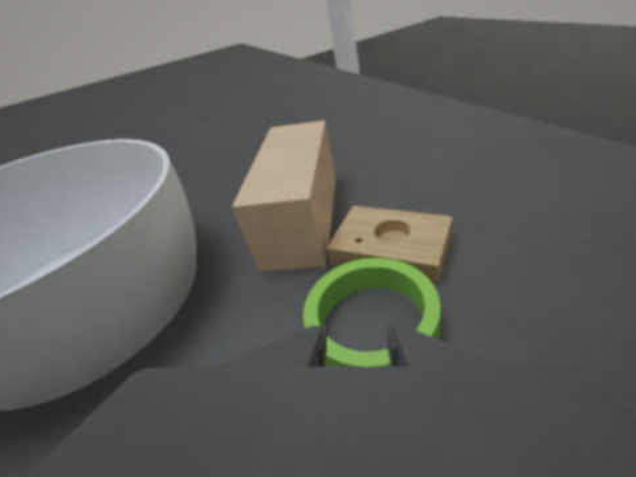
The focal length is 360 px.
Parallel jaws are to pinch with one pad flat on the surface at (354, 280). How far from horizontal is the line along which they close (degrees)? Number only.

0

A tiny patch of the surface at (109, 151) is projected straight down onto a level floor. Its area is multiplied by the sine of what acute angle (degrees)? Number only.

1

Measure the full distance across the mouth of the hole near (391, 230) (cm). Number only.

3

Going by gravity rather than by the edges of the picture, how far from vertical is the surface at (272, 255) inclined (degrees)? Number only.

0

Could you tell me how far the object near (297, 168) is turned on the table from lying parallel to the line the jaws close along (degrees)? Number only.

89

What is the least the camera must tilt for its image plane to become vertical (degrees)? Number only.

38

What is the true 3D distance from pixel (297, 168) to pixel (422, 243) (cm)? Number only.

13

